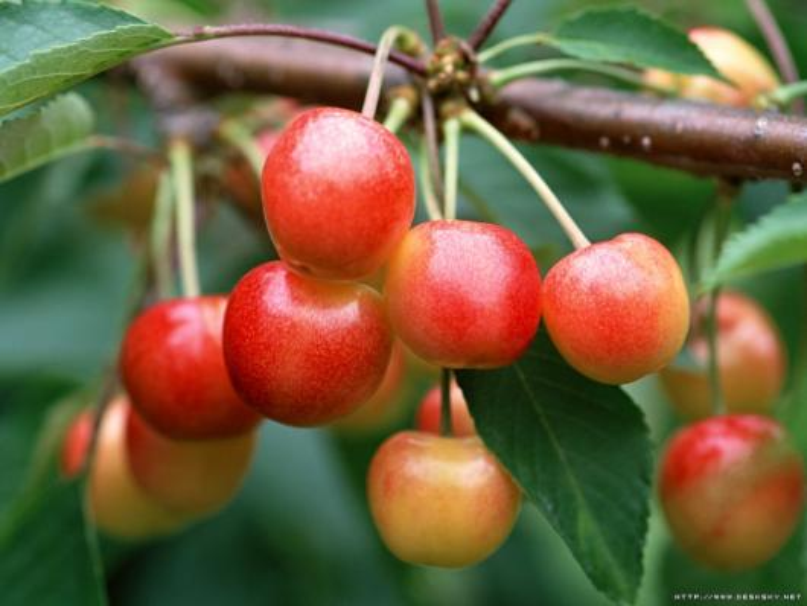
Query: Estimate depth: the small twig at 296,32. Report lengths in centimetres.
Result: 24.1
Query: Who is nearer to the camera, the green stem at 571,66 or the cherry at 337,194?
Result: cherry
Query: I need to know if the green leaf at 629,41 is closer than 10 cm to the camera. Yes or no?
Result: no
Query: I'm wondering how far the cherry at 337,194 is from the small twig at 296,32. Report lengths in centimetres.
Result: 3.5
